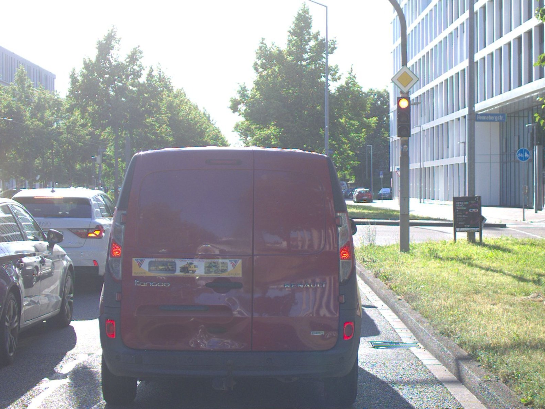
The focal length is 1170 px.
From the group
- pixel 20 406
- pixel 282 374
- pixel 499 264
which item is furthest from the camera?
pixel 499 264

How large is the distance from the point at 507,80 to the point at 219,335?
67.7 m

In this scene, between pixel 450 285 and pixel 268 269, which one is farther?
pixel 450 285

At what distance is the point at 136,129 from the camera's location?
233ft

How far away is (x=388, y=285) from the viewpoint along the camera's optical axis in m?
16.8

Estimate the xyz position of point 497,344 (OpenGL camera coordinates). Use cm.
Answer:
(197, -122, -1022)

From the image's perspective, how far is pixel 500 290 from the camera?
1539 centimetres

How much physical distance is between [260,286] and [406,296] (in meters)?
7.90

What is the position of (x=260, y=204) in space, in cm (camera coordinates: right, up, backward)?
(-8, 0, -750)

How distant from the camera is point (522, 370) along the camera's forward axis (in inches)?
347

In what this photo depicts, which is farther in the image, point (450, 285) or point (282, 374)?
point (450, 285)

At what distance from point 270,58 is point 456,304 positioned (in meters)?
56.6

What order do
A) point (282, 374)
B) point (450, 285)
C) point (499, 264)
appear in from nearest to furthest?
1. point (282, 374)
2. point (450, 285)
3. point (499, 264)

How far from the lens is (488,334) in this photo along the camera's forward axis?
35.3 feet

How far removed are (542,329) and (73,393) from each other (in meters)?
4.86

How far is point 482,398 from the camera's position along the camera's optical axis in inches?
340

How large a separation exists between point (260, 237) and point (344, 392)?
122 cm

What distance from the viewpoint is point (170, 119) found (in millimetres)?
78368

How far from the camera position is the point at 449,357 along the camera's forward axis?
1036cm

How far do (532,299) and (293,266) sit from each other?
7769 mm

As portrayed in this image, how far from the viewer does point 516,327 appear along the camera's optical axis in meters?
11.4

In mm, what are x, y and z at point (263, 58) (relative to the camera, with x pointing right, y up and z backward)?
(-522, 8636, -69485)

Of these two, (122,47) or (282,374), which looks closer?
(282,374)
